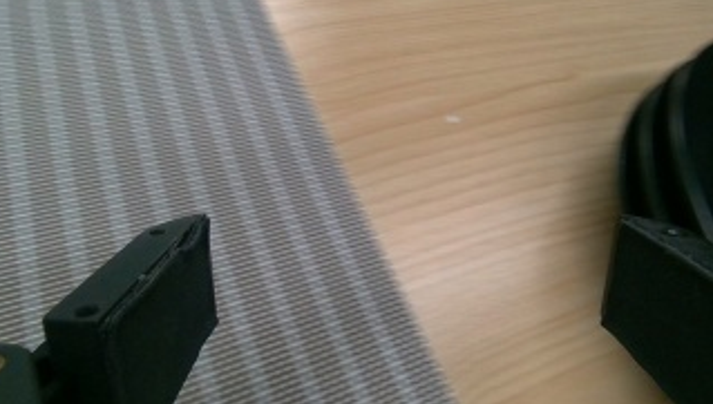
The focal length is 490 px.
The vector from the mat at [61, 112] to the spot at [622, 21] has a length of 29.1 cm.
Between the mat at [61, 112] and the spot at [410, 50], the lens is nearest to the mat at [61, 112].
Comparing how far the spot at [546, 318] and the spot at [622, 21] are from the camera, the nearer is the spot at [546, 318].
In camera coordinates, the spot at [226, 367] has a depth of 13.5 cm.
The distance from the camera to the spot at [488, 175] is 19.4 cm.
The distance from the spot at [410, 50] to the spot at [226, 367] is 16.1 cm.
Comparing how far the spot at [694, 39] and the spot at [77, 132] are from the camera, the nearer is the spot at [77, 132].
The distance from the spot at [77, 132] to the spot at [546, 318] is 17.2 cm.
